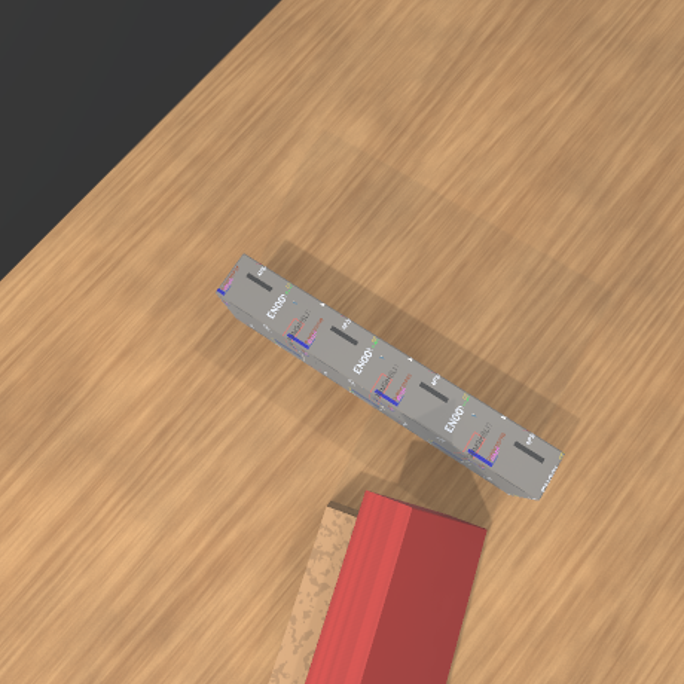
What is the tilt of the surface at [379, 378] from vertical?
About 90 degrees
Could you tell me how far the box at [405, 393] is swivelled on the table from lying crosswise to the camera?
About 33 degrees
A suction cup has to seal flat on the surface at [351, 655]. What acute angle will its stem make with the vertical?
About 33 degrees
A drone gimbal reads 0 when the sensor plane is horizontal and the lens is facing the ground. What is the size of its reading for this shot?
About 11 degrees
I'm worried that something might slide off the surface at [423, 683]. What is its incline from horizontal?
About 57 degrees
